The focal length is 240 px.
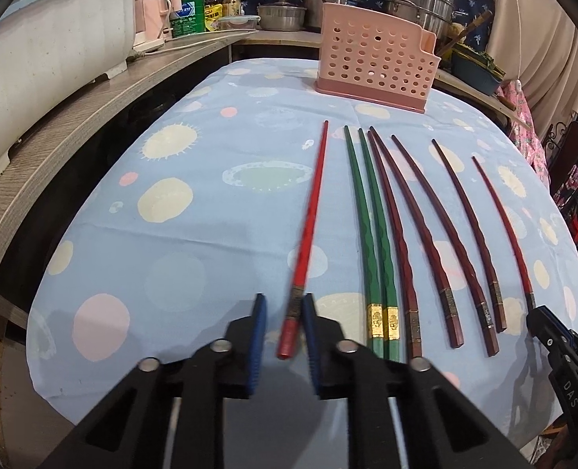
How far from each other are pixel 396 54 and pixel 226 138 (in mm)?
269

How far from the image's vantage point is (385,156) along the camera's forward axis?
218mm

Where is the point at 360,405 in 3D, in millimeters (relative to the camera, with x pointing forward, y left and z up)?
(50, -19, -45)

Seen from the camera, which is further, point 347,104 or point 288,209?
point 347,104

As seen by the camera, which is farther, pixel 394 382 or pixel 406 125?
pixel 406 125

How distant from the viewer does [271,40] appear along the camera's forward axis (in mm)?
505

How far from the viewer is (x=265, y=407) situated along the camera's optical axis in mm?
94

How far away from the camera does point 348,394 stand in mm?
63

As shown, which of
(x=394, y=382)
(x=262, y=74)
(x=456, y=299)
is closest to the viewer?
(x=394, y=382)

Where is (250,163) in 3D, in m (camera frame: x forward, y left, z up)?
(0.198, 0.033, 0.061)

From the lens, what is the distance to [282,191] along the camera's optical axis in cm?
17.9

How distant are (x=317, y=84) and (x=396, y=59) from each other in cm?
12.9

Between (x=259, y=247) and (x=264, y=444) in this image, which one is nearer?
(x=264, y=444)

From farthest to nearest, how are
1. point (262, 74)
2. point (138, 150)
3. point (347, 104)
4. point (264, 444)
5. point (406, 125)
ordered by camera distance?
point (262, 74) > point (347, 104) > point (406, 125) > point (138, 150) > point (264, 444)

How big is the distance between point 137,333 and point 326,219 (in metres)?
0.143

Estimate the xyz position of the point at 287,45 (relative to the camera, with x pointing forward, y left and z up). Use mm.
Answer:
(521, 2, 529)

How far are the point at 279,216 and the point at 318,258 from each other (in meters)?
0.041

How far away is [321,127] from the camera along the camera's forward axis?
0.243m

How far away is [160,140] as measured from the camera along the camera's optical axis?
0.727 feet

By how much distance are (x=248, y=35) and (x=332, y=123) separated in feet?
1.686

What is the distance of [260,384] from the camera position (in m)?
0.101

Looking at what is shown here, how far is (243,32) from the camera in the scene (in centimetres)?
45.7

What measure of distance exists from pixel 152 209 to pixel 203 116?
0.151 m
